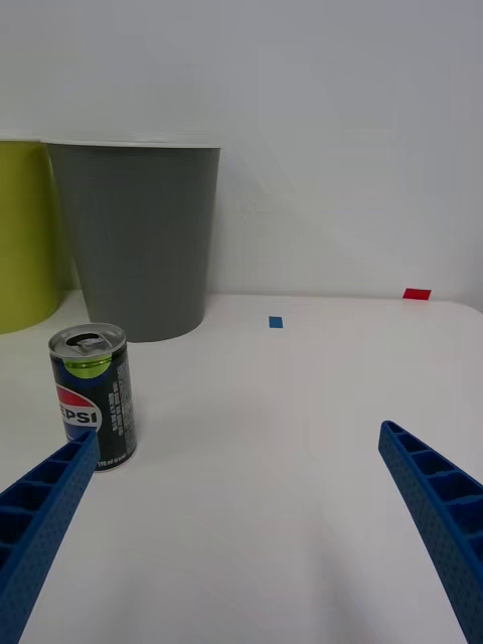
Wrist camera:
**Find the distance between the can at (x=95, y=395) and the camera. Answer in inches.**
Approximately 10.7 inches

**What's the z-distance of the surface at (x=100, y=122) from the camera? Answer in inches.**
Approximately 21.3 inches

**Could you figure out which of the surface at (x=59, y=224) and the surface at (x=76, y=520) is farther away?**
The surface at (x=59, y=224)

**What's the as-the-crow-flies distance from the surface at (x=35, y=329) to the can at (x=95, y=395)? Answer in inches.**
Approximately 11.8 inches

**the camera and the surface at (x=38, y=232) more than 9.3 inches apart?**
Yes

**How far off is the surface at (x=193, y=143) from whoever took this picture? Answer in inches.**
Approximately 21.8 inches

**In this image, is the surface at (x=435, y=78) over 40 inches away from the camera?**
No

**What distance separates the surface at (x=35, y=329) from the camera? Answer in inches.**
Approximately 20.3 inches

